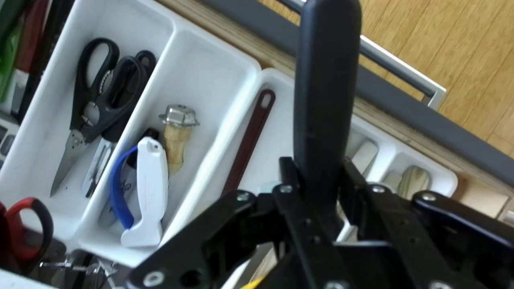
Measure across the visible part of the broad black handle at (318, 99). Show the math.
True span ≈ 2.7 cm
Edge pixels: (294, 97), (353, 102)
Span in pixels = √((353 − 294)² + (102 − 97)²) = 59 px
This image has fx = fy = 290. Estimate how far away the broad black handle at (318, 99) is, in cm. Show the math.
Depth = focal length × true span ÷ span in pixels = 290 × 2.7 ÷ 59 = 13.3 cm
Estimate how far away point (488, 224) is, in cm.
10.2
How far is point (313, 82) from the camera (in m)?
0.131
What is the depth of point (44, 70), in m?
0.325
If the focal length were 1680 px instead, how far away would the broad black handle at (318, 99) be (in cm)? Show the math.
Depth = focal length × true span ÷ span in pixels = 1680 × 2.7 ÷ 59 = 76.9 cm
